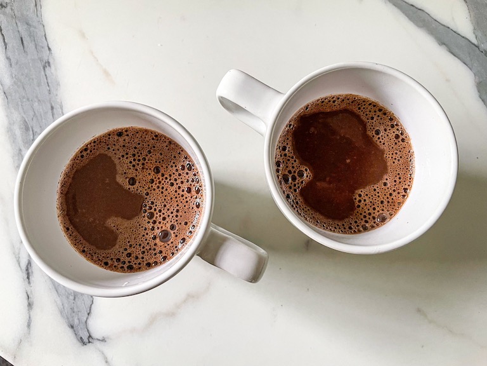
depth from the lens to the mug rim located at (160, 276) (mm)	314
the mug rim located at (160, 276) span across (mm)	93
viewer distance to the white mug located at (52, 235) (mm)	347
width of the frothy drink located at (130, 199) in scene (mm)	78
